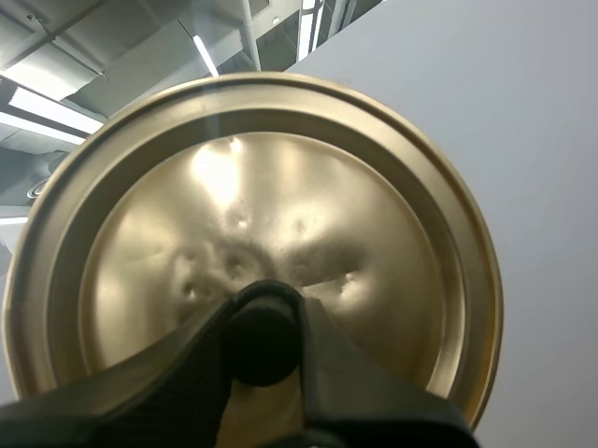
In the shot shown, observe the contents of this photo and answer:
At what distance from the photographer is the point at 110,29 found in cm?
224.5

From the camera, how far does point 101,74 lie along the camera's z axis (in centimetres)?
271.0

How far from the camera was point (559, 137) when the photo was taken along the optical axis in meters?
0.38

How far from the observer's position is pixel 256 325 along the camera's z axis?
10.8 cm

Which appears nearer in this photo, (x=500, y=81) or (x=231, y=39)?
(x=500, y=81)

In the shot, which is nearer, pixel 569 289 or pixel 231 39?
pixel 569 289

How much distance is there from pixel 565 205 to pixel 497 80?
0.15 metres

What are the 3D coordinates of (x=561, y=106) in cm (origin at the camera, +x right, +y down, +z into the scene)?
(27.2, -12.3, 38.3)

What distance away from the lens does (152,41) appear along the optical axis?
8.410 ft

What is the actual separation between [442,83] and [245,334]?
38.7cm

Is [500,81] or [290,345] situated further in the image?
[500,81]

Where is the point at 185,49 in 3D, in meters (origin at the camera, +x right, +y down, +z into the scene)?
(-0.915, -1.320, 2.748)

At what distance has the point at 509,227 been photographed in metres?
0.39

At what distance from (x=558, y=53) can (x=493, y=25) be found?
0.07 meters

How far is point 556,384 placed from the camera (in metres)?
0.38

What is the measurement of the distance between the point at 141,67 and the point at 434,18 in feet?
9.54

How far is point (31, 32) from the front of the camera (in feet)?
7.00
